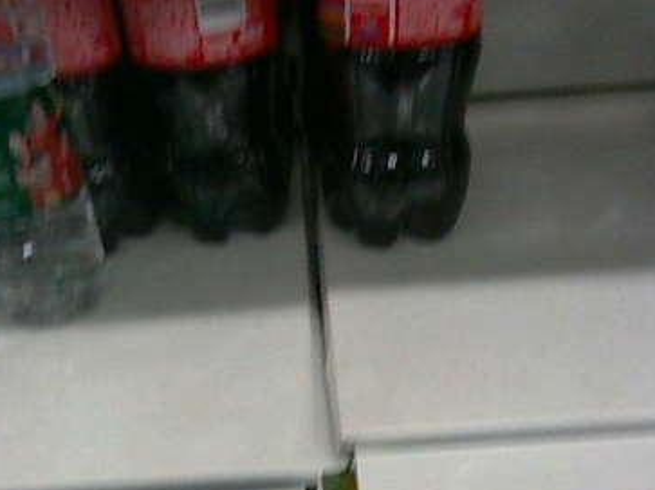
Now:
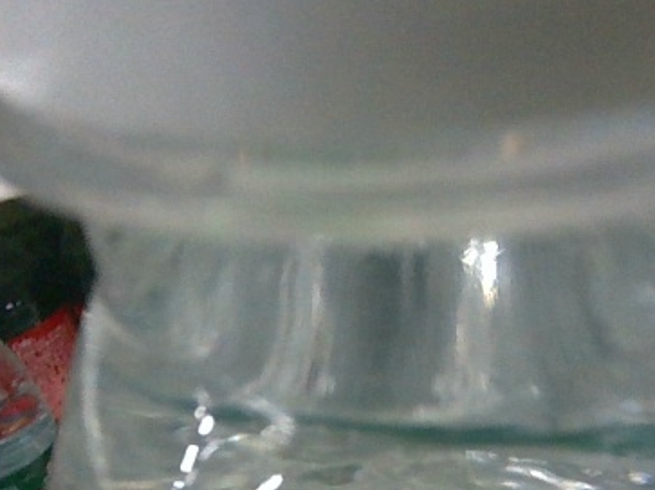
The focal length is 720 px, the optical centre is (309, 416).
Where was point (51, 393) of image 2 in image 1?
[54, 27]
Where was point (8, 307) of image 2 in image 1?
out of view
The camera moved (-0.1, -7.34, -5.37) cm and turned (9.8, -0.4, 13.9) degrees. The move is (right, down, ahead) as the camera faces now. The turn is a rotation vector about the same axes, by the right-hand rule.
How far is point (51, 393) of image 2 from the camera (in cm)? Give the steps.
Same point in image 1: (54, 27)
Lens distortion: small
With the camera's turn undone = (54, 27) rotated by (-9.8, 0.4, -13.9) degrees = (10, 239)
Disparity in y = 239 - 393 = -154 px
Pixels from centre = 239 - 416 = -177 px
Depth = (focal length × move down - pixels from centre × move ahead) / disparity = (720 × (-7.34) - (-177) × (-5.37)) / (-154) = (-5284.8 - 950.49) / (-154) = -6235.29 / (-154) = 40.5 cm
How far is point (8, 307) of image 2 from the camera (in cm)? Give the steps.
Same point in image 1: out of view, so can't triangulate
Depth ≈ 40.6 cm
